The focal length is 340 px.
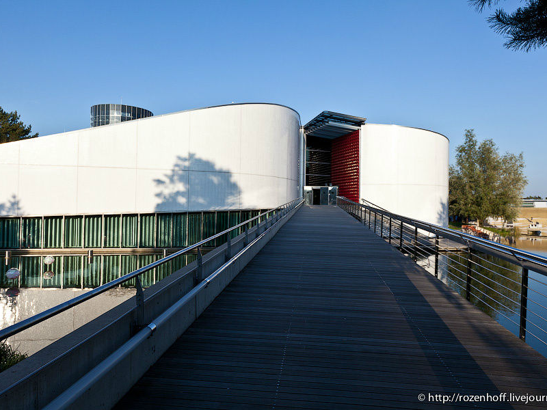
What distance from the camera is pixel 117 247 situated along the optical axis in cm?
2376

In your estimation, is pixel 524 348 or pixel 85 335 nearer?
pixel 85 335

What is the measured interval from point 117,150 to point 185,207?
5.89m

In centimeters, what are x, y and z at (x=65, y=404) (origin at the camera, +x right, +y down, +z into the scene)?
(-113, 108, 189)

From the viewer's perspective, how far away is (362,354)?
137 inches

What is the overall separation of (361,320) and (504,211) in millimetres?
54812

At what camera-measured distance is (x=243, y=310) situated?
4791 millimetres

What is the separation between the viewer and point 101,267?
838 inches

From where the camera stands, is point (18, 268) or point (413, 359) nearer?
point (413, 359)

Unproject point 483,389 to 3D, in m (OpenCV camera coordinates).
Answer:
(1.80, 1.58, 2.90)

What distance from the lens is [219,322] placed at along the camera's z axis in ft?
14.3

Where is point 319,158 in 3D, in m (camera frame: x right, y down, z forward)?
(6.27, -6.26, 46.44)

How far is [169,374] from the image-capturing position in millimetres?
3106

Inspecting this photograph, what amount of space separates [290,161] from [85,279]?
20.2 metres

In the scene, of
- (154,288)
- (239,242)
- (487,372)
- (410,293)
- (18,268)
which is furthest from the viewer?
(18,268)

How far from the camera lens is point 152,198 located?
947 inches

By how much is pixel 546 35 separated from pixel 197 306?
737 cm

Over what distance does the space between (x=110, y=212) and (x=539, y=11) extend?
930 inches

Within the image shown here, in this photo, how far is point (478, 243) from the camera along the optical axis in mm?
5235

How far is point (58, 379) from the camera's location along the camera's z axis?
2.20m

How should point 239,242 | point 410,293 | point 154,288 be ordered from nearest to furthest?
1. point 154,288
2. point 410,293
3. point 239,242

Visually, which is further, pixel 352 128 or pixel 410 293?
pixel 352 128

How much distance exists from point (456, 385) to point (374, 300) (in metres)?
2.36
